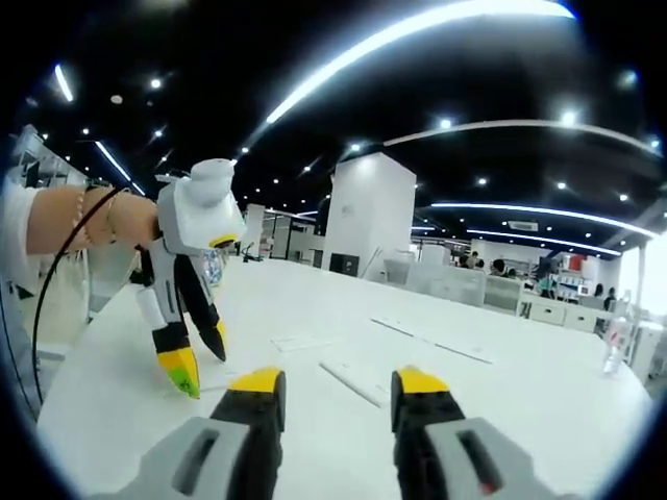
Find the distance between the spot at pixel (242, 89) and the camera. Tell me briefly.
6.2 ft or so.

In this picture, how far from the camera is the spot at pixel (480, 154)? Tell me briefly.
It's about 8.2 ft away.

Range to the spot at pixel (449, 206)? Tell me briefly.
Somewhere near 14.8 ft.

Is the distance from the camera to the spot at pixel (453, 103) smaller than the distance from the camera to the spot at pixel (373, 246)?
yes

